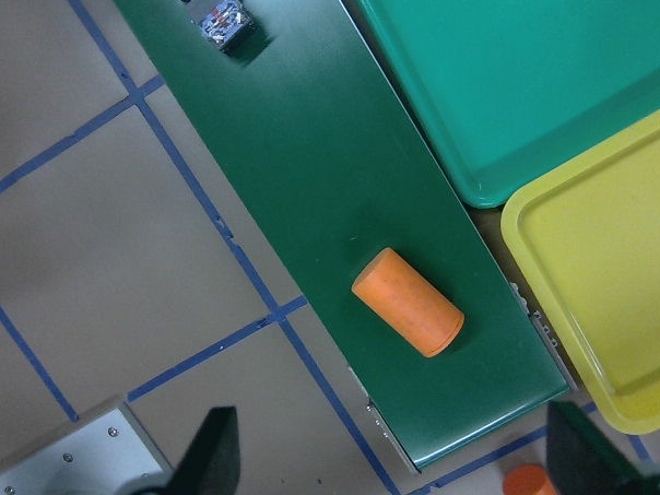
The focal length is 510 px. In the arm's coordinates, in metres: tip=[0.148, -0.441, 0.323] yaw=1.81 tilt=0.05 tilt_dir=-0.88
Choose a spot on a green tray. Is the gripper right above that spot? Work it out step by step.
Green tray: at (299, 117)
Going straight down, the gripper lands at: (382, 272)
Error right in the image ≈ -0.063 m
Error up in the image ≈ 0.122 m
Image right, in the arm's axes = (cos(yaw), sin(yaw)) = (cos(1.81), sin(1.81)) = (-0.237, 0.972)
Image up, in the arm's axes = (-sin(yaw), cos(yaw)) = (-0.972, -0.237)
Move = error right * image right + error up * image up = -0.063 * (-0.237, 0.972) + 0.122 * (-0.972, -0.237) = (-0.104, -0.090) m
New position = tip + move = (0.148, -0.441) + (-0.104, -0.090) = (0.044, -0.531) m
Distance to move = sqrt((-0.104)^2 + (-0.090)^2) = 0.138 m
Lined up (within 0.02 m)? 0.138 >= 0.02, so no
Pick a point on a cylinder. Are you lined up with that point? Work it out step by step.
Cylinder: at (389, 286)
Going straight down, the gripper lands at: (382, 272)
Error right in the image ≈ 0.006 m
Error up in the image ≈ -0.012 m
Image right, in the arm's axes = (cos(yaw), sin(yaw)) = (cos(1.81), sin(1.81)) = (-0.237, 0.972)
Image up, in the arm's axes = (-sin(yaw), cos(yaw)) = (-0.972, -0.237)
Move = error right * image right + error up * image up = 0.006 * (-0.237, 0.972) + (-0.012) * (-0.972, -0.237) = (0.010, 0.009) m
New position = tip + move = (0.148, -0.441) + (0.010, 0.009) = (0.158, -0.432) m
Distance to move = sqrt(0.010^2 + 0.009^2) = 0.013 m
Lined up (within 0.02 m)? 0.013 < 0.02, so yes
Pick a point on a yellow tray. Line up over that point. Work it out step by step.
Yellow tray: at (601, 233)
Going straight down, the gripper lands at: (382, 272)
Error right in the image ≈ 0.206 m
Error up in the image ≈ 0.018 m
Image right, in the arm's axes = (cos(yaw), sin(yaw)) = (cos(1.81), sin(1.81)) = (-0.237, 0.972)
Image up, in the arm's axes = (-sin(yaw), cos(yaw)) = (-0.972, -0.237)
Move = error right * image right + error up * image up = 0.206 * (-0.237, 0.972) + 0.018 * (-0.972, -0.237) = (-0.066, 0.196) m
New position = tip + move = (0.148, -0.441) + (-0.066, 0.196) = (0.082, -0.245) m
Distance to move = sqrt((-0.066)^2 + 0.196^2) = 0.207 m
Lined up to begin with (within 0.02 m)? 0.207 >= 0.02, so no
